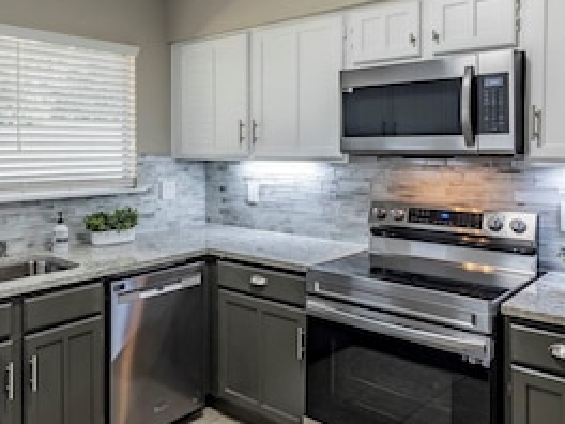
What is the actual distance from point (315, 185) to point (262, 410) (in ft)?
4.23

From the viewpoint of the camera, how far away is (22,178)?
292 centimetres

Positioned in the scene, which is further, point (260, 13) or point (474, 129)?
point (260, 13)

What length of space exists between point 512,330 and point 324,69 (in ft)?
5.08

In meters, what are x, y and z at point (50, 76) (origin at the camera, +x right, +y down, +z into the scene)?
(-1.35, -0.79, 3.01)

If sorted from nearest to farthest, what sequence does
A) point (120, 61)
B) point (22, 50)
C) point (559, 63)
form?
point (559, 63) → point (22, 50) → point (120, 61)

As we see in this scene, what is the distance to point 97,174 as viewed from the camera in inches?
131

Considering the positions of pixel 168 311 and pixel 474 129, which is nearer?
pixel 474 129

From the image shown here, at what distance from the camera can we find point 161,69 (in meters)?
3.68

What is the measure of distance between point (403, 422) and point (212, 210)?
2.02 meters

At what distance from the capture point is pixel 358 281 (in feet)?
8.34

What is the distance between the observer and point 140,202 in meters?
3.59

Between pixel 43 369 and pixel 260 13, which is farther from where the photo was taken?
pixel 260 13

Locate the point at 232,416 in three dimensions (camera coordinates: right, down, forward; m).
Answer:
(-0.31, 1.11, 3.23)

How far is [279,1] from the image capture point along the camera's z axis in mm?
3139

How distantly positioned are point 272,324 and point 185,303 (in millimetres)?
483

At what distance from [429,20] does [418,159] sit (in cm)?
72

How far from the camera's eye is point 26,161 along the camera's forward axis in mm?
2933

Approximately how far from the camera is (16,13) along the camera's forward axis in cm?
277

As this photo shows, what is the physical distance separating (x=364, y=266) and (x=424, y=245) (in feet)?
1.16

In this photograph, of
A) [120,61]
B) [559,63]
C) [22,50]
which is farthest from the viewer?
[120,61]

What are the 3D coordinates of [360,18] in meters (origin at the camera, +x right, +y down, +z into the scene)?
(0.38, -1.00, 2.85)

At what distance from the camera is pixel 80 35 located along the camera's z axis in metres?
3.11
